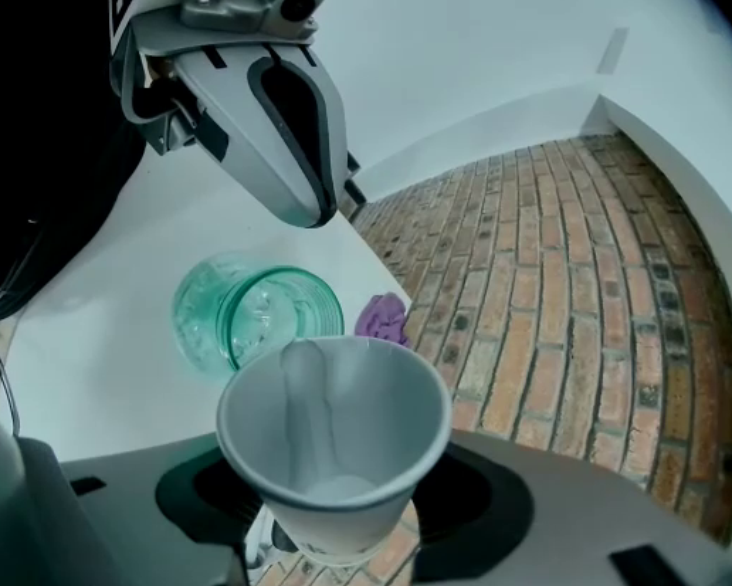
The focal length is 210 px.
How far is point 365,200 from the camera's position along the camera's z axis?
1.491 meters

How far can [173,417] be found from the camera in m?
0.194

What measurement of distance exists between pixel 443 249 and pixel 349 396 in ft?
2.058

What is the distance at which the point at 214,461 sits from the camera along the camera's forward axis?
5.0 centimetres

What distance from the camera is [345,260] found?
42.6 centimetres

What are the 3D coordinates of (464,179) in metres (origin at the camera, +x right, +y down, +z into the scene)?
(0.433, -0.495, 0.867)

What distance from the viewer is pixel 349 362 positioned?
0.108m

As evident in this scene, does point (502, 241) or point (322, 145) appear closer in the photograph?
point (322, 145)

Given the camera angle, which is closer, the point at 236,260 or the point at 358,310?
the point at 236,260

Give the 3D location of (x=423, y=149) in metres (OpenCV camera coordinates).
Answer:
(0.312, -0.748, 1.029)

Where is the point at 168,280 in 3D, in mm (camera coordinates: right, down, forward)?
(-259, -24, 215)

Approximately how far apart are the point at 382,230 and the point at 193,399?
97.3 centimetres

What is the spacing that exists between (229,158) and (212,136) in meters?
0.012

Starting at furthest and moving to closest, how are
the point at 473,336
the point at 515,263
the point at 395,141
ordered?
the point at 395,141, the point at 515,263, the point at 473,336

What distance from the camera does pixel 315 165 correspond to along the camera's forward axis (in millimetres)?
101

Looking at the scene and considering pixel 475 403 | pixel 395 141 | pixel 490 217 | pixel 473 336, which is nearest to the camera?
pixel 475 403

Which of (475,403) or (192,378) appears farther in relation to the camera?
(475,403)

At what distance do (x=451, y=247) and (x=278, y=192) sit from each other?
0.625 metres

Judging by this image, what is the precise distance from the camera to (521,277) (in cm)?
42.8

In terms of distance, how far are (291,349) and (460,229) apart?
27.52 inches

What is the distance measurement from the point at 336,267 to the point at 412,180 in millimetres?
1029

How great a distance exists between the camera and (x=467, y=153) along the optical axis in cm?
91.7

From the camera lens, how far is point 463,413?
323 mm
